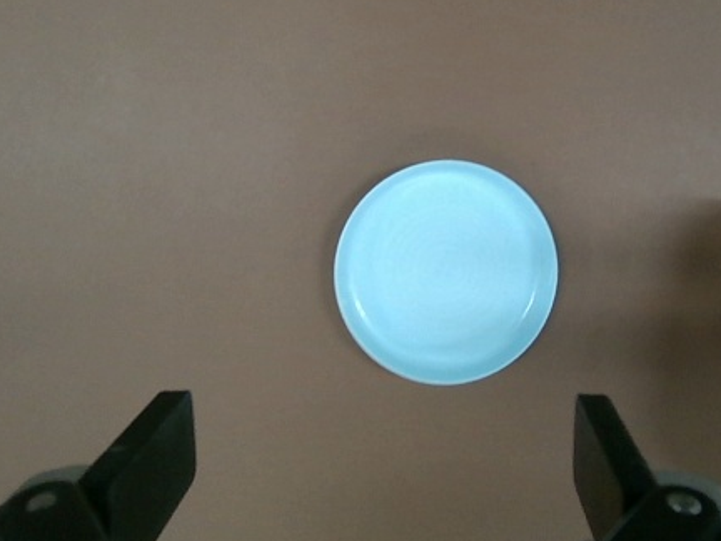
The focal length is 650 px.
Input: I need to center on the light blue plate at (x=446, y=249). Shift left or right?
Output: Right.
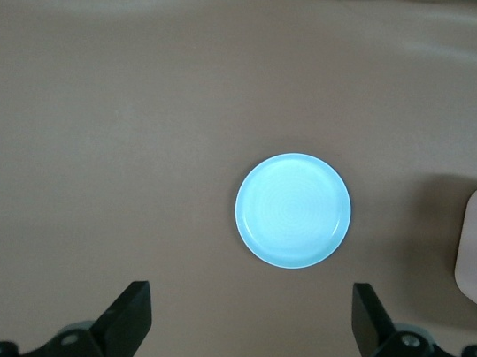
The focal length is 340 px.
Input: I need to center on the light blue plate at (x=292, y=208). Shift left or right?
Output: Right.
